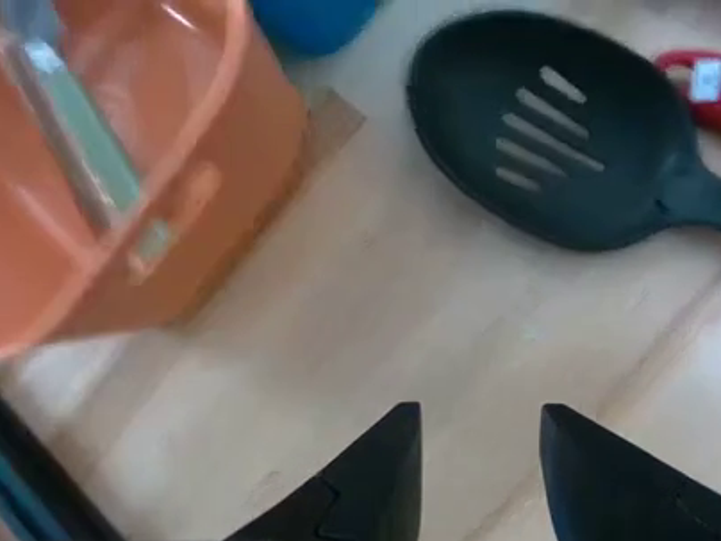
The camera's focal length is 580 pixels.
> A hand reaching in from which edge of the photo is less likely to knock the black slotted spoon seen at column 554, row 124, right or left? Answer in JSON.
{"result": "left"}
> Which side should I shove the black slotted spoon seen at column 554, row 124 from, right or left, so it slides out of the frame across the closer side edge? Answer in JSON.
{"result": "left"}
